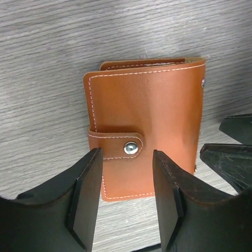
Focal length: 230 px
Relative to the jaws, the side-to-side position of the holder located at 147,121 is 1.4 cm to the right.
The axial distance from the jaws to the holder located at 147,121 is 1.7 cm.
